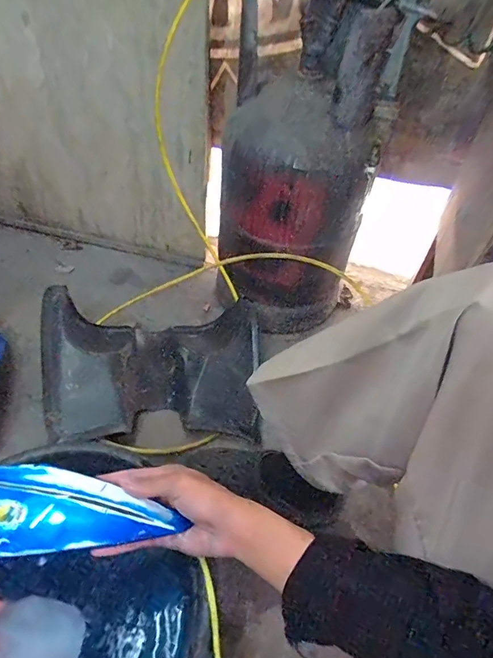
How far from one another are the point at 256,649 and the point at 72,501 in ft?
1.312

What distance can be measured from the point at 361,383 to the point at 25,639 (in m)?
0.401

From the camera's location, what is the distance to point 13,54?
2.966 feet

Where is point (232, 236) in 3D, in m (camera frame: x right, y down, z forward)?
(-0.031, -0.191, 0.879)

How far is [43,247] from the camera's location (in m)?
1.167

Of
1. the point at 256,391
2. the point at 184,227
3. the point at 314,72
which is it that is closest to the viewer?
the point at 256,391

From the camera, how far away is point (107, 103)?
0.912 meters

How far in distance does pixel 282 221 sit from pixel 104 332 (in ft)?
1.373

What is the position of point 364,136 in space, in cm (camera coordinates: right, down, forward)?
(17.9, -29.5, 66.8)

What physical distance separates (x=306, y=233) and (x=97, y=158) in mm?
570

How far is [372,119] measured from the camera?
2.151 ft

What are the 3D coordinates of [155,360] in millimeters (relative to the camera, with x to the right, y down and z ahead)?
(-189, 66, 867)

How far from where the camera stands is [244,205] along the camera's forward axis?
811 millimetres

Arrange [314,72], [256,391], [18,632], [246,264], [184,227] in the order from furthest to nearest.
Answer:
[184,227] → [246,264] → [314,72] → [256,391] → [18,632]

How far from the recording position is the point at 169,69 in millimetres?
809

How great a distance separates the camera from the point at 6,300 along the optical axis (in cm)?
102.8

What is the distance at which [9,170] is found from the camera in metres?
1.112

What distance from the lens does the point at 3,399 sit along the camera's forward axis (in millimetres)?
745

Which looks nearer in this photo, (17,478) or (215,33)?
(17,478)

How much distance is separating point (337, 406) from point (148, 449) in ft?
1.260

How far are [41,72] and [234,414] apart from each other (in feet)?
2.758

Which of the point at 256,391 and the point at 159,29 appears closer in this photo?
the point at 256,391

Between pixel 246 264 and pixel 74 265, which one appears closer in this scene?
pixel 246 264
